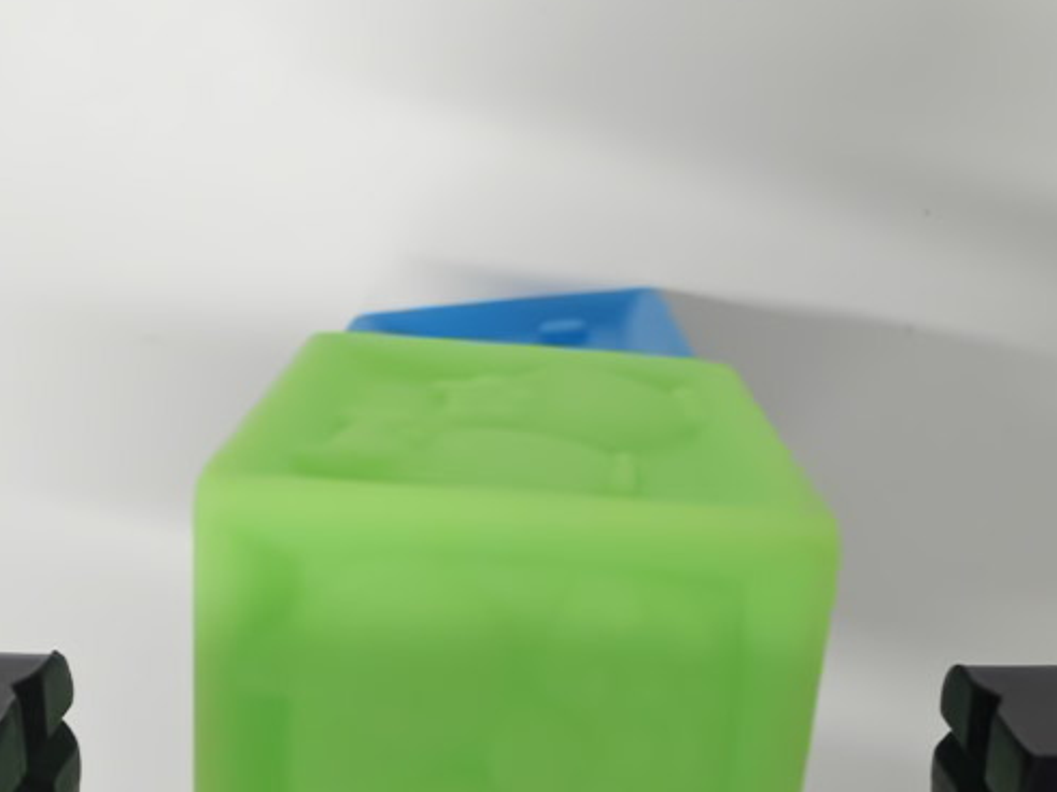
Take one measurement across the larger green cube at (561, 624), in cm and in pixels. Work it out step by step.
Physical size ≈ 5.3 cm
Endpoints: (196, 624), (825, 624)
Size in pixels = 825 - 196 = 629 px
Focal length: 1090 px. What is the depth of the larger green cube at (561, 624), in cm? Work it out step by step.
Distance = focal length * physical size / size in pixels = 1090 * 5.3 / 629 = 9.2 cm
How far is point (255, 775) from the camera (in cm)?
9.7
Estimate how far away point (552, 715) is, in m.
0.095
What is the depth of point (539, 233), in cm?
18.5
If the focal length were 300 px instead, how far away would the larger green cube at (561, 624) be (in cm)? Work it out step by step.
Distance = focal length * physical size / size in pixels = 300 * 5.3 / 629 = 2.5 cm
